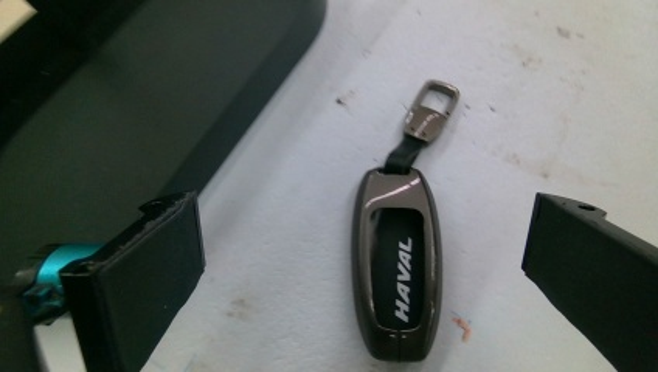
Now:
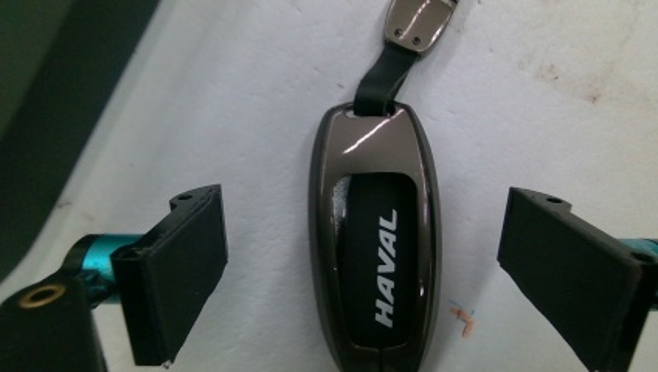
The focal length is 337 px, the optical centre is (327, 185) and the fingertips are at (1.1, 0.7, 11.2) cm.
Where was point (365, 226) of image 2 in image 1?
[389, 248]
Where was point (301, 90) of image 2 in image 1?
[349, 161]
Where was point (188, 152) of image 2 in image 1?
[271, 195]
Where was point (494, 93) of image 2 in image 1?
[477, 169]
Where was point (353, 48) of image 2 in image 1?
[383, 138]
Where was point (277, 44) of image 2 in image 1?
[335, 133]
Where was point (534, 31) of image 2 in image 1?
[501, 133]
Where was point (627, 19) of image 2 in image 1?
[561, 129]
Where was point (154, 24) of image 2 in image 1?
[260, 118]
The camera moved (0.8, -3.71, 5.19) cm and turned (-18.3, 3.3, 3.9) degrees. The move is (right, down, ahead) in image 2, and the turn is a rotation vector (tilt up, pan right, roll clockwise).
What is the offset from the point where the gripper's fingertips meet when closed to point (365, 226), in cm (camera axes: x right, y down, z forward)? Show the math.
Match in image 1: (389, 248)
Lens distortion: small
With the camera's turn undone = (389, 248) rotated by (18.3, -3.3, -3.9) degrees = (369, 136)
Disparity in y = 136 - 226 = -90 px
Pixels from centre = 136 - 185 = -49 px
Depth = (focal length * move down - pixels from centre * move ahead) / disparity = (337 * (-3.71) - (-49) * 5.19) / (-90) = (-1250.27 - (-254.31)) / (-90) = -995.96 / (-90) = 11.1 cm
Right of the camera = (x - centre x) * depth / focal length = (365 - 327) * 11.1 / 337 = 1.3 cm
Down from the camera = (y - centre y) * depth / focal length = (226 - 185) * 11.1 / 337 = 1.4 cm
From the fingertips = (right, down, depth) - fingertips = (1.3, 1.4, 11.1) - (1.1, 0.7, 11.2) = (0.2, 0.7, -0.1) cm
Between the fingers? yes
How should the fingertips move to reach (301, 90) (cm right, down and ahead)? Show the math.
Match in image 1: (349, 161)
Lens distortion: small
With the camera's turn undone = (349, 161) rotated by (18.3, -3.3, -3.9) degrees = (325, 46)
Disparity in y = 46 - 90 = -44 px
Pixels from centre = 46 - 185 = -139 px
Depth = (focal length * move down - pixels from centre * move ahead) / disparity = (337 * (-3.71) - (-139) * 5.19) / (-44) = (-1250.27 - (-721.41)) / (-44) = -528.86 / (-44) = 12.0 cm
Right of the camera = (x - centre x) * depth / focal length = (301 - 327) * 12.0 / 337 = -0.9 cm
Down from the camera = (y - centre y) * depth / focal length = (90 - 185) * 12.0 / 337 = -3.4 cm
From the fingertips = (right, down, depth) - fingertips = (-0.9, -3.4, 12.0) - (1.1, 0.7, 11.2) = (-2.0, -4.1, 0.8) cm
Between the fingers? no
